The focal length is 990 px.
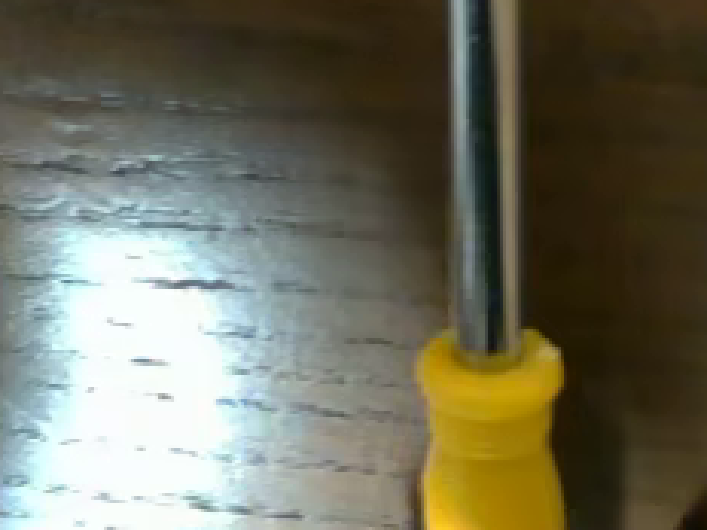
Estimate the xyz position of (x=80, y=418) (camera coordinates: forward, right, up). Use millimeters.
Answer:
(87, -25, -14)

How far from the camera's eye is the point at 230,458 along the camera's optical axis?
90 millimetres

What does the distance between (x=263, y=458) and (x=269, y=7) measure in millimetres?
42

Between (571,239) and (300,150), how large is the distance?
0.023 m

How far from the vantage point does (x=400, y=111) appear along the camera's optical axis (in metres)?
0.074

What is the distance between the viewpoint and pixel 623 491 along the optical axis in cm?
9.4

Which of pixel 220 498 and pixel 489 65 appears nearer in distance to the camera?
pixel 489 65

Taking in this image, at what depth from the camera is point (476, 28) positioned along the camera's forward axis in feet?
0.232

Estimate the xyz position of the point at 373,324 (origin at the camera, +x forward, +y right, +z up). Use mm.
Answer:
(84, 1, -5)

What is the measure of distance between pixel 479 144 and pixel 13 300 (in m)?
0.040

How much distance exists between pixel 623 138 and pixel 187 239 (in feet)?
0.113

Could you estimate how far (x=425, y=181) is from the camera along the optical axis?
0.253ft

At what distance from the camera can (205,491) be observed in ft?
0.303

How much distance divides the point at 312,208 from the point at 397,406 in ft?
0.069

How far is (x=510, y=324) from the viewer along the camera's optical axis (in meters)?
0.078

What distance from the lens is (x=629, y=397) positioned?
8.8cm

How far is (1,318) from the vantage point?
82 mm

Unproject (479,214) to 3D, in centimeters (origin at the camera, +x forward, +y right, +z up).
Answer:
(7.6, 0.9, 0.4)

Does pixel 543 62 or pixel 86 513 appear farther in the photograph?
pixel 86 513
